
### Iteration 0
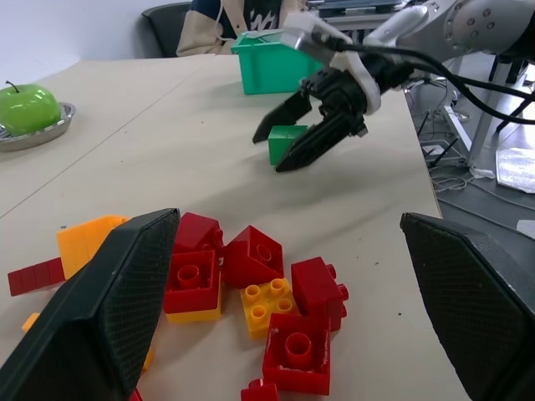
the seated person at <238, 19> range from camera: 104.2 cm
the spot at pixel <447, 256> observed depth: 7.8 cm
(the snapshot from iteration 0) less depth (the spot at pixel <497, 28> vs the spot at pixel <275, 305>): The spot at pixel <275, 305>

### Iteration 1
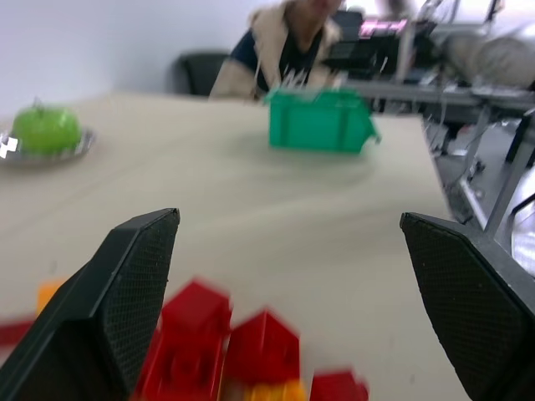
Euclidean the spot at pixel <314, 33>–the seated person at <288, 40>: 7.4 cm
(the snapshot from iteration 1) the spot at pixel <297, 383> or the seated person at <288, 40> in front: The spot at pixel <297, 383>
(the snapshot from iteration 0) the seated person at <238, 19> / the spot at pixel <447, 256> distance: 114.0 cm
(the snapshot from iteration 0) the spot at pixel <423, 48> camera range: 29.8 cm
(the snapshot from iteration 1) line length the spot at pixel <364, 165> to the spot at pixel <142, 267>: 46.1 cm
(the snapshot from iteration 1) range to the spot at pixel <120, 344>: 6.3 cm
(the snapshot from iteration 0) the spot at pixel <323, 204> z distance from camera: 29.6 cm
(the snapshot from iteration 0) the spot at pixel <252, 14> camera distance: 104.4 cm
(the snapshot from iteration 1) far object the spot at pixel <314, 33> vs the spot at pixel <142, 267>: The spot at pixel <314, 33>
